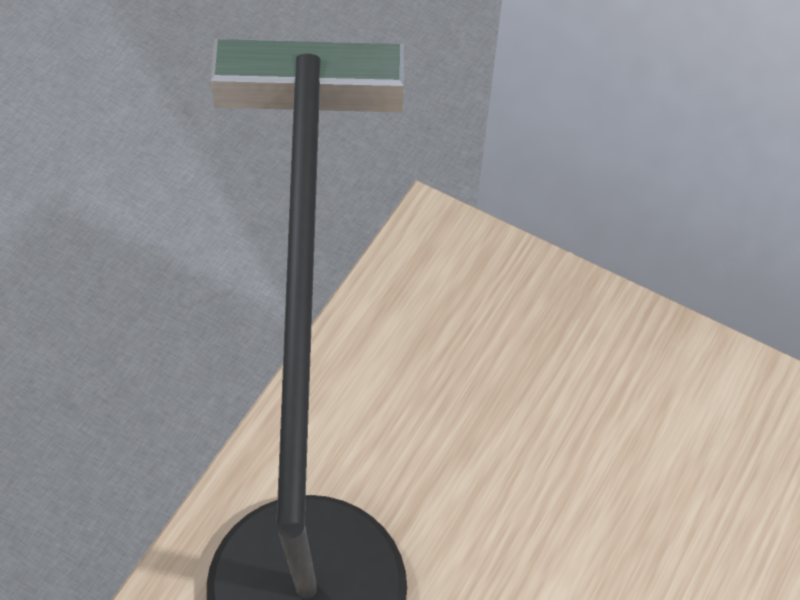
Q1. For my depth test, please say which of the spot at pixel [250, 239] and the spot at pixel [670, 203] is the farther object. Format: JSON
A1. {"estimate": "spot at pixel [250, 239]"}

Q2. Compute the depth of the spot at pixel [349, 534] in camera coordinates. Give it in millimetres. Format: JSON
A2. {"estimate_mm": 851}

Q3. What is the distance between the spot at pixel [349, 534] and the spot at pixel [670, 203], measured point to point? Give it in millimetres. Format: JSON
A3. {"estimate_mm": 411}

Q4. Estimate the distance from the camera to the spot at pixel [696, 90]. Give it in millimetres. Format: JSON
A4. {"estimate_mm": 1017}

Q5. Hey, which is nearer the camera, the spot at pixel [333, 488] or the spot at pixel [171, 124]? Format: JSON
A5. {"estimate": "spot at pixel [333, 488]"}

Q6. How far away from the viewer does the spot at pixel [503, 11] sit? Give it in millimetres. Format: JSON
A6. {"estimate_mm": 1057}

